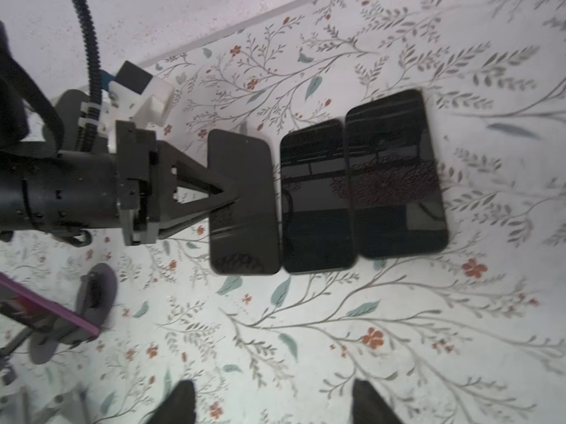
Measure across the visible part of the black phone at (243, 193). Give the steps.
Actual size ≈ 14.7 cm
Endpoints: (242, 135), (245, 274)
Size in the image = √((245 - 242)² + (274 - 135)²) = 139 px
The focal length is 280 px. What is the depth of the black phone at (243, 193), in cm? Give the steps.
Distance = focal length × actual size / size in the image = 280 × 14.7 / 139 = 29.6 cm
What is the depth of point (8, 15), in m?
0.491
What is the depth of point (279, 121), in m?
0.328
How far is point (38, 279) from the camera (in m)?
0.459
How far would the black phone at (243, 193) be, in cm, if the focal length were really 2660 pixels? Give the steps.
Distance = focal length × actual size / size in the image = 2660 × 14.7 / 139 = 281.3 cm
